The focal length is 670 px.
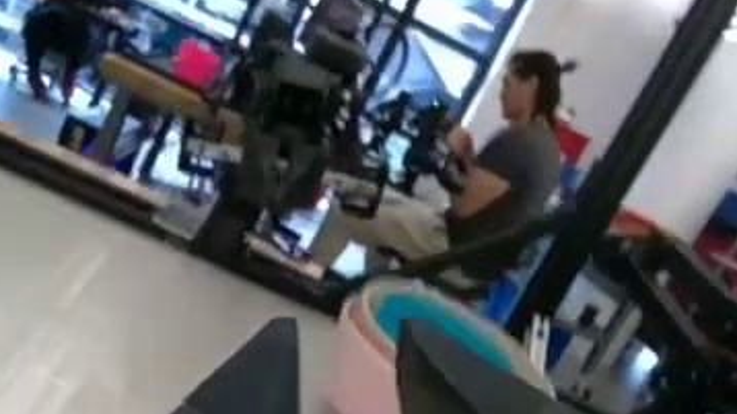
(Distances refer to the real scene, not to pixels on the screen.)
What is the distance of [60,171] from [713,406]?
95.7 cm

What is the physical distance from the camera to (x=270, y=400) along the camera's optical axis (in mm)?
75

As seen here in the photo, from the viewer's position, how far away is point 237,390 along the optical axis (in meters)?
0.077

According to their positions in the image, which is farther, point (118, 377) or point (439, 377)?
point (118, 377)

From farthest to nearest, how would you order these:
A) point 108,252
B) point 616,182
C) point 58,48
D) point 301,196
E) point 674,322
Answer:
point 58,48 > point 674,322 > point 616,182 > point 108,252 > point 301,196

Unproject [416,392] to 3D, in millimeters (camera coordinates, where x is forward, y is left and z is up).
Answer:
(93, -6, -26)

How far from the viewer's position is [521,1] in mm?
4300

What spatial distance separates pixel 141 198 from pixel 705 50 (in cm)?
66.2

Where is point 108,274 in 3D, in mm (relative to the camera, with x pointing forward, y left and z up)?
(611, 250, -65)

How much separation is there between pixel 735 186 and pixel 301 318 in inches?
177.09

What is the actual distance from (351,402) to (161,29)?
12.489ft

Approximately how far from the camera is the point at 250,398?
74 millimetres

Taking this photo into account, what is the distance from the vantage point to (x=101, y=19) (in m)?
3.430

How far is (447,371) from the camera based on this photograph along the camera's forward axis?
85 mm

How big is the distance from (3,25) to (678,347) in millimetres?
3775

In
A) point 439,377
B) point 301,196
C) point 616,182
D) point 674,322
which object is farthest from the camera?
point 674,322

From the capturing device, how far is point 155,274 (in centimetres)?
66.9

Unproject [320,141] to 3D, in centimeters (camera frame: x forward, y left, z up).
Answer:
(58.6, 4.4, 5.7)

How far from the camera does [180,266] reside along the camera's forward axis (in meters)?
0.723

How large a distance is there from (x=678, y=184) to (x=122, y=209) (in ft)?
14.579

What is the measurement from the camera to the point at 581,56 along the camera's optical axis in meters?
4.272

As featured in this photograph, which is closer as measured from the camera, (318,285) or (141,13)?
(318,285)
